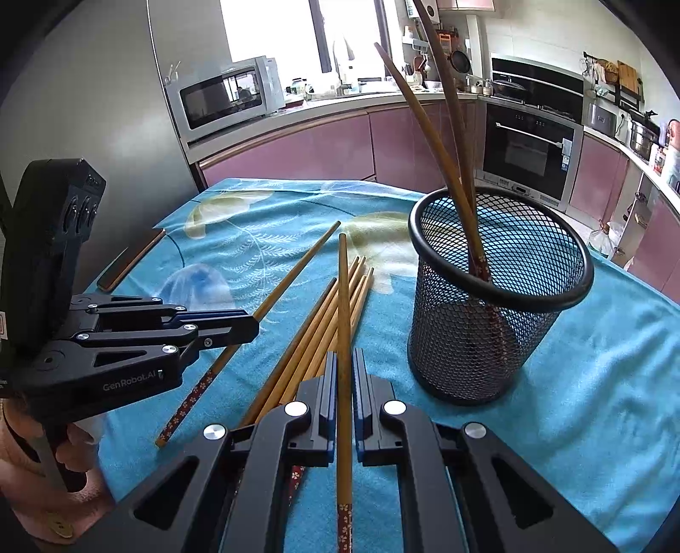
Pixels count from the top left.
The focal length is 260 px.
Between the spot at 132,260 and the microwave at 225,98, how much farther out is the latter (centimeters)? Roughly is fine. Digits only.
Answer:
34
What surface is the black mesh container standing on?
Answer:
It is standing on a table covered with a blue patterned cloth.
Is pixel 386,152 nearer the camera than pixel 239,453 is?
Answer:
No
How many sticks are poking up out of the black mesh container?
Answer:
Two sticks are poking up out of it.
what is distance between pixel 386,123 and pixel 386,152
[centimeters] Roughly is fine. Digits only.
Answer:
15
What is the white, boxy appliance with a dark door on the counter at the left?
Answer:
A microwave
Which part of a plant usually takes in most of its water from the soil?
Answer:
The roots
